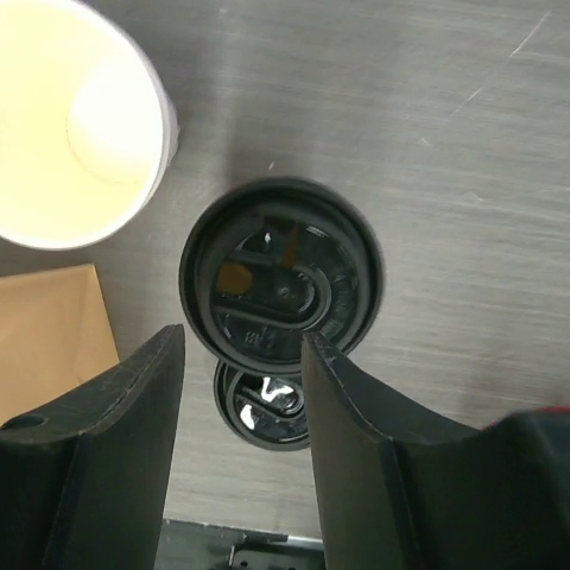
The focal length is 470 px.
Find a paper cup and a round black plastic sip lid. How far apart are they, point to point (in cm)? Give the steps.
Paper cup: at (46, 112), depth ≈ 24.0 cm
Round black plastic sip lid: at (280, 264), depth ≈ 18.5 cm
Offset across the image ≈ 14.3 cm
Depth offset = 24.0 - 18.5 = 5.5 cm
Distance = √(offset across the image² + depth offset²) = √(14.3² + 5.5²) = 15.3 cm
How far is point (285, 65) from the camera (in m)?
0.273
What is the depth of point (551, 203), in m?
0.296
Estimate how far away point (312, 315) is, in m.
0.192
